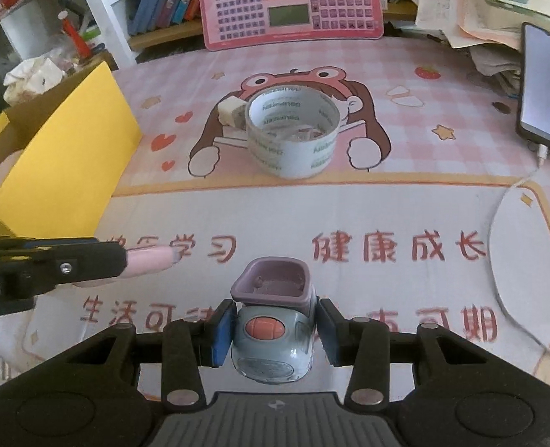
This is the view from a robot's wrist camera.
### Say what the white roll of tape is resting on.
The white roll of tape is resting on the cartoon monkey printed on the table covering.

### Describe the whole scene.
A black gripper reaches over a table covered with a cartoon monkey print and rows of brown and red markings, with a small purplish-topped object between its fingers. Further back is a white roll of tape standing on the monkey's face, with a pink keyboard-like item at the far edge. A yellow box is on the left, and a dark device with a white cable is on the right.

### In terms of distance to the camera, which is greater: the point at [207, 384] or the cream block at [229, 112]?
The cream block at [229, 112]

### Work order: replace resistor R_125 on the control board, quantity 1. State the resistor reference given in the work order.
The resistor reference is R_125.

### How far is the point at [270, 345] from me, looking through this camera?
4.5 inches

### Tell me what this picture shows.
A black gripper is positioned around a small bottle-like object with a purplish top on a table with a printed cartoon design.

